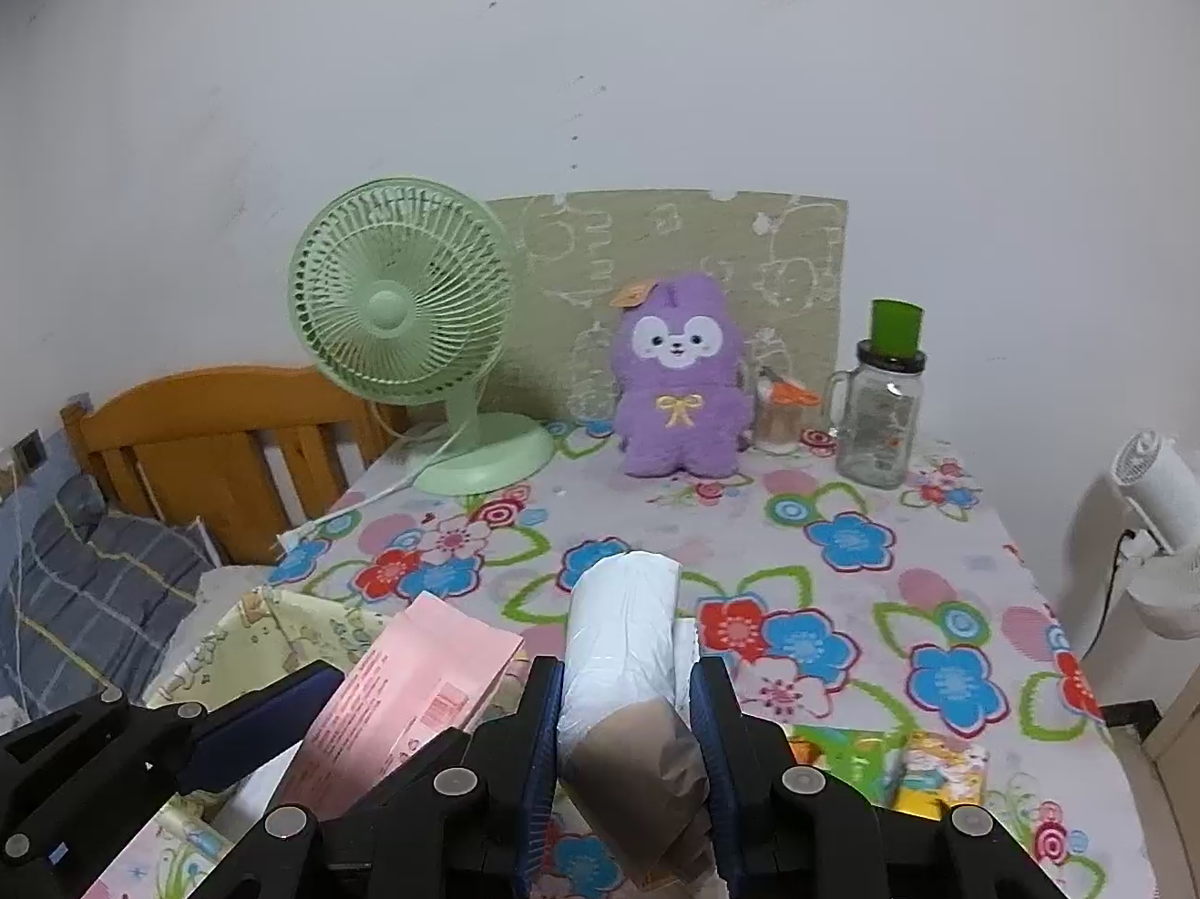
Query: To slide the purple plush toward the pink packet located at (430, 671), which way should I push it, right or left, from the camera's view?
Result: left
Query: A robot must reject the incorrect claim about distance to the camera. Which does it reject: the pink packet located at (430, 671) is nearer or the purple plush is nearer?
Result: the purple plush is nearer
Query: If a robot asked for the rightmost of the purple plush and the pink packet located at (430, 671) picked the purple plush, did it make a mistake?
Result: no
Query: If the picture loses rows of pixels from its top, does the pink packet located at (430, 671) outlast the purple plush?
Result: yes
Query: If the two were slid sideways, each keeping its distance from the camera, until they overlapped in the picture, which of the purple plush or the pink packet located at (430, 671) would be on top?
Result: the pink packet
Query: If the picture were mirrored top-to-bottom, would the pink packet located at (430, 671) then sit nearer the top edge than the purple plush?
Result: yes
